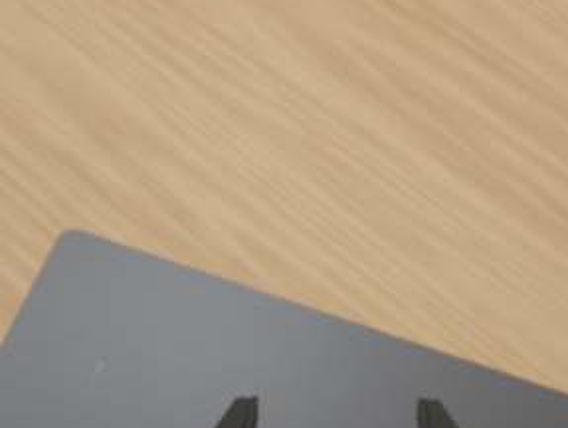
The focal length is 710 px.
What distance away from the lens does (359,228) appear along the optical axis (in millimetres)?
443

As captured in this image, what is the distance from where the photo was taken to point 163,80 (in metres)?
0.48

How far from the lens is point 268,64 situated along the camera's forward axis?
49.0cm

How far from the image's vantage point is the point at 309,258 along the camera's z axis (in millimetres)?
436

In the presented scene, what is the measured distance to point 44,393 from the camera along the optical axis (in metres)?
0.41

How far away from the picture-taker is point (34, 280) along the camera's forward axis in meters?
0.43

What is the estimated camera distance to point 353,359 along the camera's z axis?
411 mm
